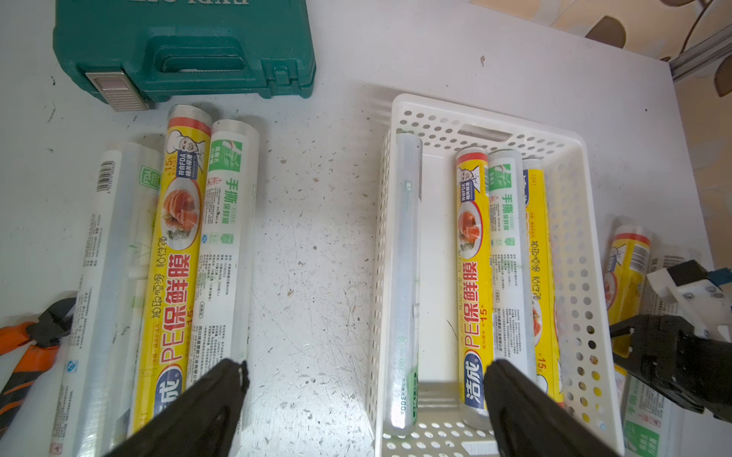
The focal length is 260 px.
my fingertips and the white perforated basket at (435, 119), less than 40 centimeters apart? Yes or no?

Yes.

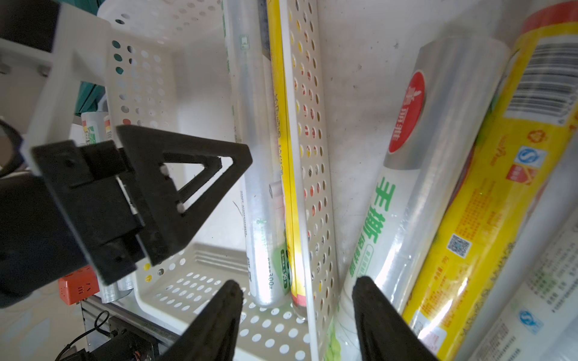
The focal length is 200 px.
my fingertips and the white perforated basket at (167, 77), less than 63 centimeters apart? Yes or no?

Yes.

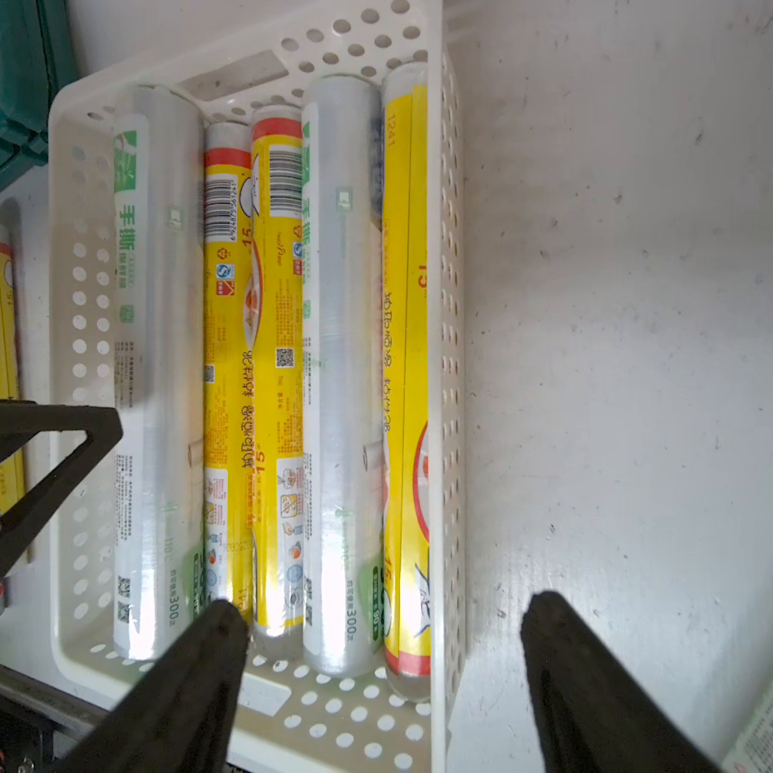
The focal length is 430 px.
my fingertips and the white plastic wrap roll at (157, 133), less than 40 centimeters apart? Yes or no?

Yes.

